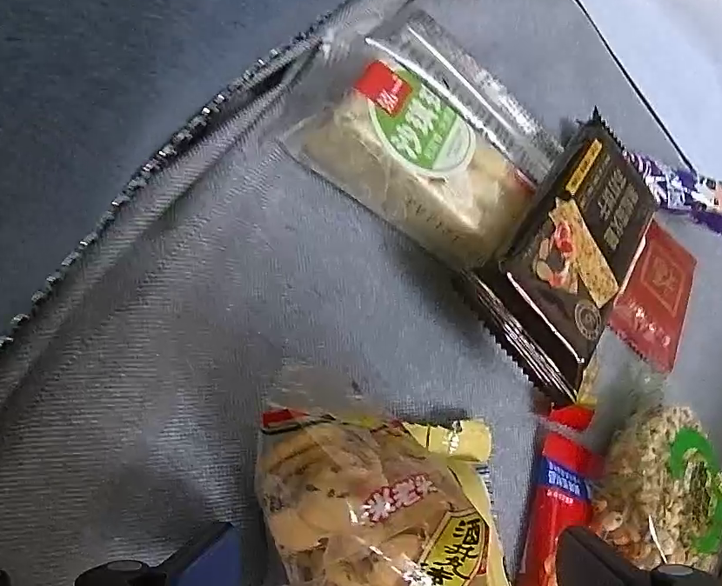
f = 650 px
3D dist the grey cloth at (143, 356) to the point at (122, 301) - 1.6 cm
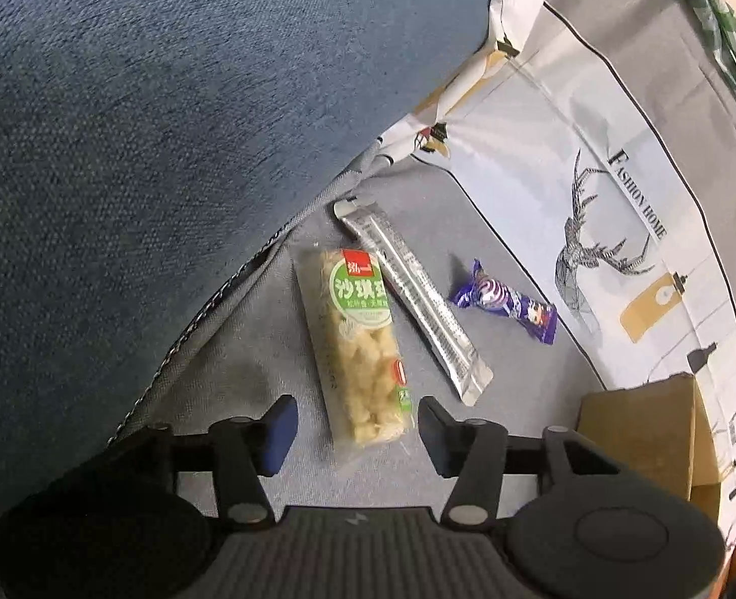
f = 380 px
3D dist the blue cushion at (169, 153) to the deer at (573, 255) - 48.0 cm
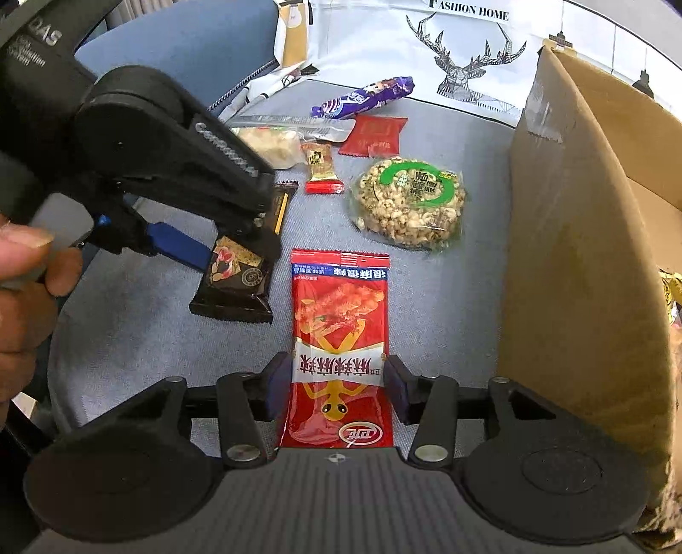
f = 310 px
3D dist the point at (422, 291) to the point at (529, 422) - 14.4 cm
